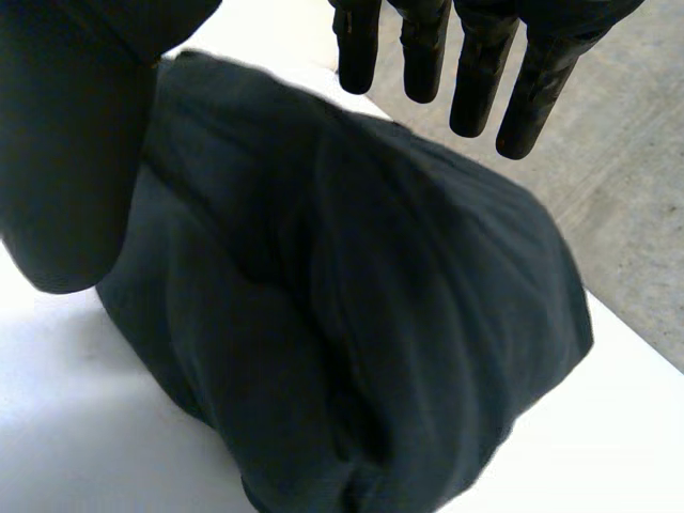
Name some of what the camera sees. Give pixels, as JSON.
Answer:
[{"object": "dark cloth", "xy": [353, 310]}]

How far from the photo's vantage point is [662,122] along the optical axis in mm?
570

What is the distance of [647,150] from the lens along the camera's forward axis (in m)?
0.580

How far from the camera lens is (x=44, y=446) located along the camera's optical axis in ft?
0.686

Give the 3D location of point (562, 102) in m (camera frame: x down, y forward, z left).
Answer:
(-0.235, 0.651, -0.349)

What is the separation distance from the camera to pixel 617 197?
1.979 feet

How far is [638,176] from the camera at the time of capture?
58.6 cm

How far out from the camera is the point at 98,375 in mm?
243

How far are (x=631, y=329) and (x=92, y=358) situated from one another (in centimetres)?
63.2

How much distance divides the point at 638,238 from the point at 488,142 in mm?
274

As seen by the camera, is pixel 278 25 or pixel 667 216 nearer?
pixel 667 216

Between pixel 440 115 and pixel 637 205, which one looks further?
pixel 440 115

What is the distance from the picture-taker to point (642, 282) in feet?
1.909

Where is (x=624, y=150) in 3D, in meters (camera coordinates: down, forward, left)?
(-0.147, 0.597, -0.410)

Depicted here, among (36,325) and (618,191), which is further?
(618,191)

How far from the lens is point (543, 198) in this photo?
26.26 inches

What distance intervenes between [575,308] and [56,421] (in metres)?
0.295

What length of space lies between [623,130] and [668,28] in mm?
139
